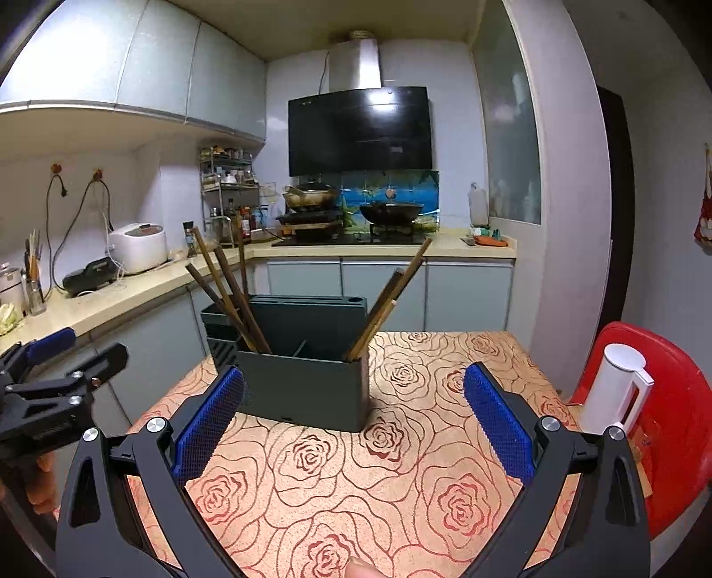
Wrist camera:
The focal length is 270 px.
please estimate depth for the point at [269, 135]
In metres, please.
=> 1.60 metres
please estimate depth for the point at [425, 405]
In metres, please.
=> 0.37 metres
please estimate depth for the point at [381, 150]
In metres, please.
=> 1.40 metres
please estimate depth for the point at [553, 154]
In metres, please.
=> 0.63 metres
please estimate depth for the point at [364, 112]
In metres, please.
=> 1.34 metres
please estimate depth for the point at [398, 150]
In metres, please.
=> 1.38 metres
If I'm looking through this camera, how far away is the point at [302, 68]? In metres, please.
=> 1.39 metres
